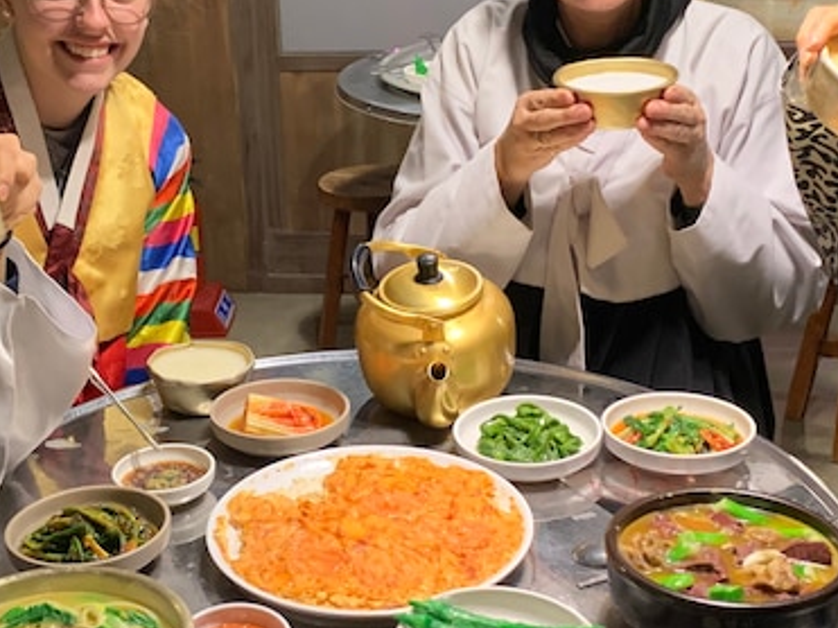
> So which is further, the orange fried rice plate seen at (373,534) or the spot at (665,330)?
Farther: the spot at (665,330)
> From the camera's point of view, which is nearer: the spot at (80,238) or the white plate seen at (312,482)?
The white plate seen at (312,482) is closer to the camera.
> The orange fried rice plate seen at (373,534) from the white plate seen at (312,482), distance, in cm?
Estimated: 12.7 cm.
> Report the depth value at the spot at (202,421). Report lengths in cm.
Estimated at 181.8 cm.
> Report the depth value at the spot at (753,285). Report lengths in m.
Roughly 1.922 m.
